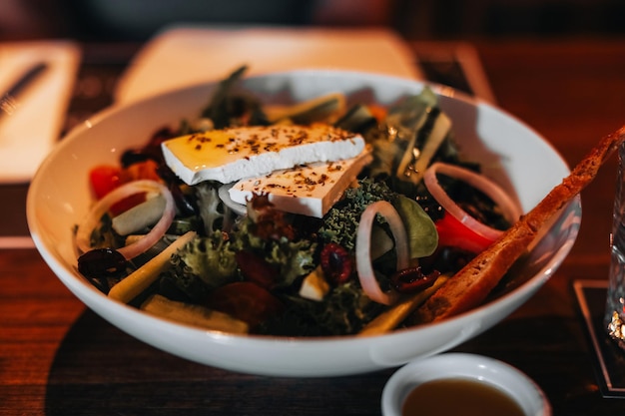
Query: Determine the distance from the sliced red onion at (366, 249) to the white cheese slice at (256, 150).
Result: About 0.08 m, straight-line.
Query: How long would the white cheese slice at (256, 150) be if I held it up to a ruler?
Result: Best guess, 0.09 m.
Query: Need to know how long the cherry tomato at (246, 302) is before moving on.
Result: Maybe 0.03 m.
